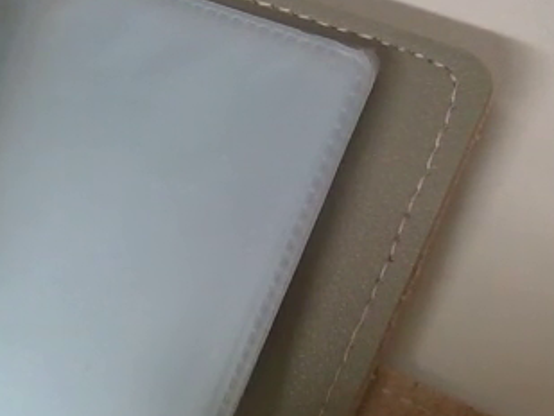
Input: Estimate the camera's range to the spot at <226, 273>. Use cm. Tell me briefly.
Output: The depth of the spot at <226, 273> is 9.2 centimetres.
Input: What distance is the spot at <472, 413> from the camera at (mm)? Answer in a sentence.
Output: The spot at <472, 413> lies at roughly 88 millimetres from the camera.
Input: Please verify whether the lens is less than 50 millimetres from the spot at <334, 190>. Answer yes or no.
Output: No
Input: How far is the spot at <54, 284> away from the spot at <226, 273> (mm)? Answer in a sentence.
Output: The direct distance between the spot at <54, 284> and the spot at <226, 273> works out to 27 millimetres.
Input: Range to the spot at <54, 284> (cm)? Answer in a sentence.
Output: Seen from the camera, the spot at <54, 284> lies at a depth of 10.2 centimetres.
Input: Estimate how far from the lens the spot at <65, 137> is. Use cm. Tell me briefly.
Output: The spot at <65, 137> is at a depth of 10.4 centimetres.
